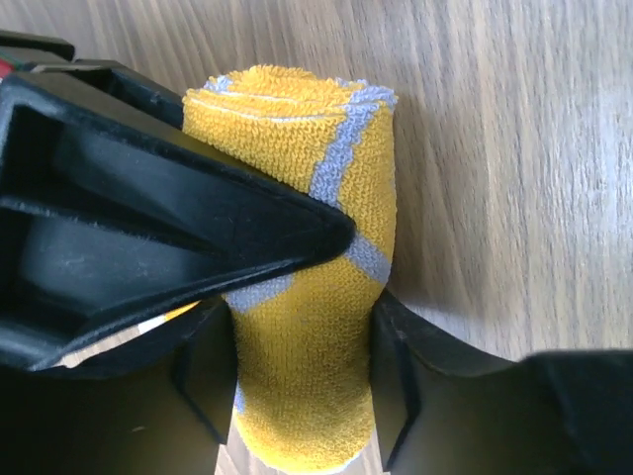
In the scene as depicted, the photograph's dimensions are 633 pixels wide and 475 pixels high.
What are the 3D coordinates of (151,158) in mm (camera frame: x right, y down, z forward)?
(-39, -20, 90)

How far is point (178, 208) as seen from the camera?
0.313ft

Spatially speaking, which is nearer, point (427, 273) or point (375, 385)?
point (375, 385)

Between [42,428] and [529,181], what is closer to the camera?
[42,428]

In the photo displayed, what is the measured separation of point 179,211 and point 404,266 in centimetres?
8.4

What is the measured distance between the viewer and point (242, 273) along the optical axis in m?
0.10

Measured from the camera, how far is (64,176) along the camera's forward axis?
9.0 centimetres

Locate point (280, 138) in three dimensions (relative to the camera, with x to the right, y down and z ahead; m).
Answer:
(-0.010, -0.026, 0.097)

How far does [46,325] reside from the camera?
0.10 metres

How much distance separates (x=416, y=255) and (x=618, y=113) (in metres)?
0.07

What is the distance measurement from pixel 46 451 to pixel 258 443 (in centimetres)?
10.0

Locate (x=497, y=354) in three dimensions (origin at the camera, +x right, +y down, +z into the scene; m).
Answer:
(0.066, 0.042, 0.144)

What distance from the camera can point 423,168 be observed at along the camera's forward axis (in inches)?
5.10

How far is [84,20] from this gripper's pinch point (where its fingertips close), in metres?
0.14

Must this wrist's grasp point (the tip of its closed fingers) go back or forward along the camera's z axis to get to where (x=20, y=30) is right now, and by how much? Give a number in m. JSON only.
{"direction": "forward", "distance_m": 0.021}

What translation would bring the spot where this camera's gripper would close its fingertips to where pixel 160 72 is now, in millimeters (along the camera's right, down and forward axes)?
(-57, -84, 3)

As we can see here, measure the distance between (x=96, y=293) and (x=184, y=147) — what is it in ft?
0.15

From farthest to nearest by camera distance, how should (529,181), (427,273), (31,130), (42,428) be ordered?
(427,273)
(529,181)
(31,130)
(42,428)

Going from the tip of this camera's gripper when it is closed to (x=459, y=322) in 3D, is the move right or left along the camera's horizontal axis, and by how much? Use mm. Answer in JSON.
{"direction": "right", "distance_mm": 58}

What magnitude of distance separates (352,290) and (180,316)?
1.90 inches

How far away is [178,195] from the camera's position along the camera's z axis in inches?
3.71

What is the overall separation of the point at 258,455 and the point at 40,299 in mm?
88

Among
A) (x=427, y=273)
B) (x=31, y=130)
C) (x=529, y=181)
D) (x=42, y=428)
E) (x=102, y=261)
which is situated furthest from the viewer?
(x=427, y=273)

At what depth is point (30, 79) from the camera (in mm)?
74

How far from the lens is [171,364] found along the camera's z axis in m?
0.07

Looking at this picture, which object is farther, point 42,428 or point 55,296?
point 55,296

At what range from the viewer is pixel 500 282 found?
13.4cm
